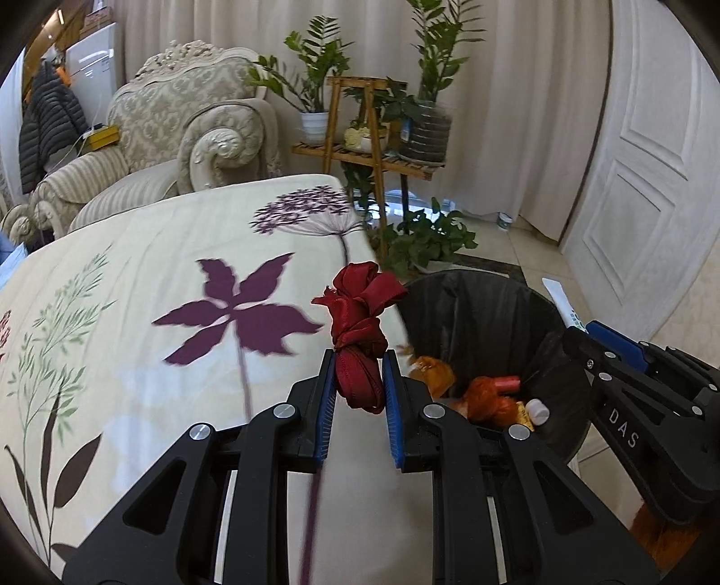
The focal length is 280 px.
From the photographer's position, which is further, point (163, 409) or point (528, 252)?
point (528, 252)

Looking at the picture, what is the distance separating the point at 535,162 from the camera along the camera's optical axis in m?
1.23

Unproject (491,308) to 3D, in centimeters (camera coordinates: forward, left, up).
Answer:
(33.5, -17.1, -2.3)

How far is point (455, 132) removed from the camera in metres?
1.26

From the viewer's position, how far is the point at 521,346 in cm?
32.5

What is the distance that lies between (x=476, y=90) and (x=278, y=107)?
1.07 metres

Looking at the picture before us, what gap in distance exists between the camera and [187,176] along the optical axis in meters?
0.78

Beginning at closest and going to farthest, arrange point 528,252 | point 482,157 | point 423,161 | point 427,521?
1. point 427,521
2. point 423,161
3. point 482,157
4. point 528,252

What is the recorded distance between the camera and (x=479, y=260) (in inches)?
51.09

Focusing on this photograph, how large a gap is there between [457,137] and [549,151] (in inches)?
21.63

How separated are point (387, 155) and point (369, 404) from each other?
935mm

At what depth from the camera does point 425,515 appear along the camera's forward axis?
97mm

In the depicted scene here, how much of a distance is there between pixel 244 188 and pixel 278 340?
27.5 centimetres

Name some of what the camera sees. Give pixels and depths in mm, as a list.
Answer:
- black-lined trash bin [473,306]: 338 mm
- armchair [189,131]: 687 mm
- table [135,279]: 212 mm
- knotted red ribbon [362,315]: 117 mm

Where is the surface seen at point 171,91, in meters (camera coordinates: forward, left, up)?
(0.951, 1.039, 1.095)

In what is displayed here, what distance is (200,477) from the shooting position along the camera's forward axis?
1.83 inches

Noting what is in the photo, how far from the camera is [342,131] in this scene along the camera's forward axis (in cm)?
91.0

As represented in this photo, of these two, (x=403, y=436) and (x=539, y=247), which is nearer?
(x=403, y=436)
